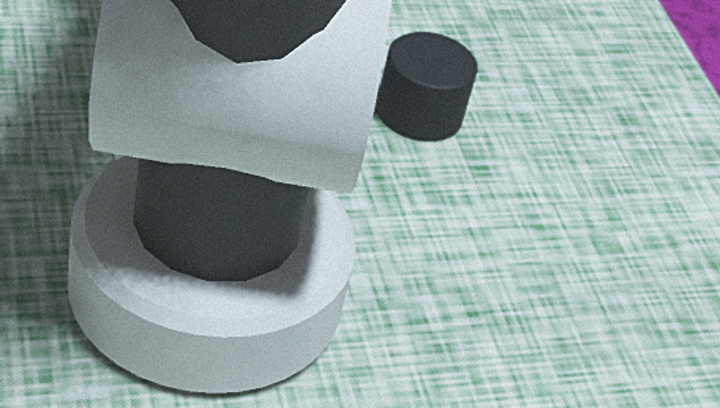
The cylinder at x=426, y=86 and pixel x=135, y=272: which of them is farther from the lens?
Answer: The cylinder at x=426, y=86
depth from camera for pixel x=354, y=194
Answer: 0.544 m
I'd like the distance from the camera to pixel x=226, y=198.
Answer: 0.426 m
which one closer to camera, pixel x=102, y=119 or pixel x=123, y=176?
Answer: Pixel x=102, y=119
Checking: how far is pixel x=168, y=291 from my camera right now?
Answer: 0.444 m
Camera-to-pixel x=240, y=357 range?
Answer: 0.448 m
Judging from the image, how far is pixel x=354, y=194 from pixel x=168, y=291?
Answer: 0.120 m
